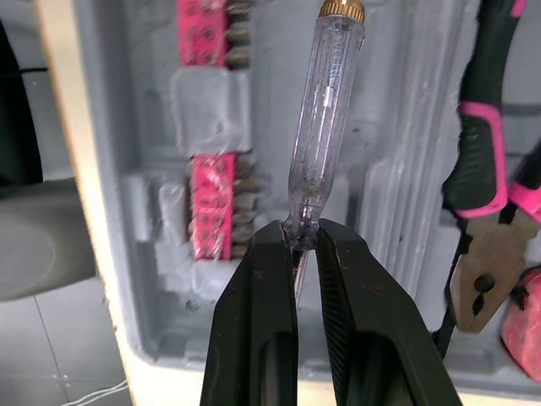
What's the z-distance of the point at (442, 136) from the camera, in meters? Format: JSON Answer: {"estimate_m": 0.117}
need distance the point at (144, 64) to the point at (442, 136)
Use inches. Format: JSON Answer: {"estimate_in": 4.4}
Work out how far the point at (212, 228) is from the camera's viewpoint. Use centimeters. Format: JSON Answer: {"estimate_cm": 13.7}
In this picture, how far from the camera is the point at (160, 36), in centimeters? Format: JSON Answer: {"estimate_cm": 12.0}
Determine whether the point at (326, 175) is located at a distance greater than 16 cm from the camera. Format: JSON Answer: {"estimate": false}
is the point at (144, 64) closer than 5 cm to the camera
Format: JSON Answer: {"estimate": false}
